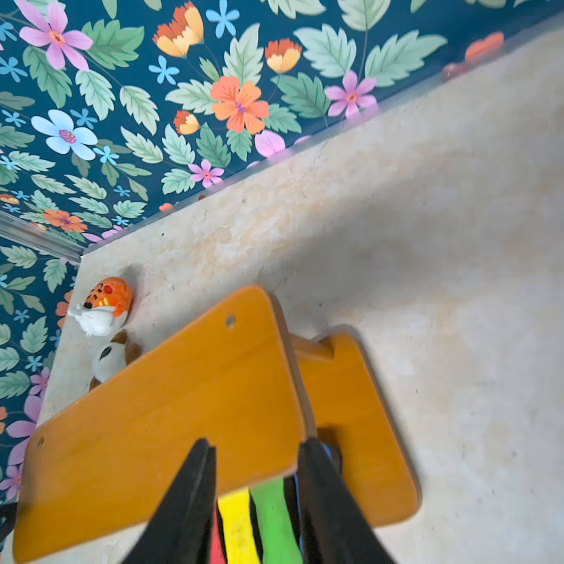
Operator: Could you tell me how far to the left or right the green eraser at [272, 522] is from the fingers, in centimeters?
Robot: 1.9 to the right
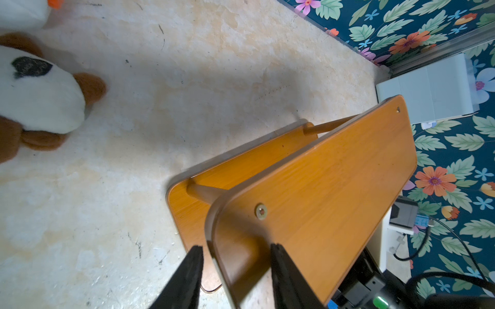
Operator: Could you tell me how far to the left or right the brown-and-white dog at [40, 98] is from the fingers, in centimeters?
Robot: 15.6 to the left
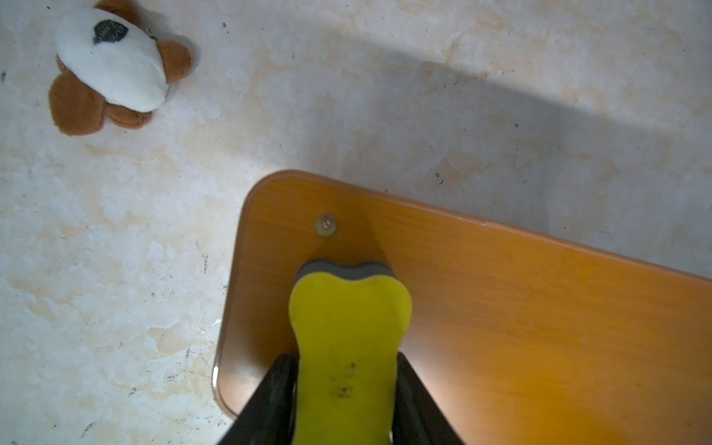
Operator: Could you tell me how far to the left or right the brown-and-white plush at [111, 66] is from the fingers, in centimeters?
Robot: 16.8 to the left
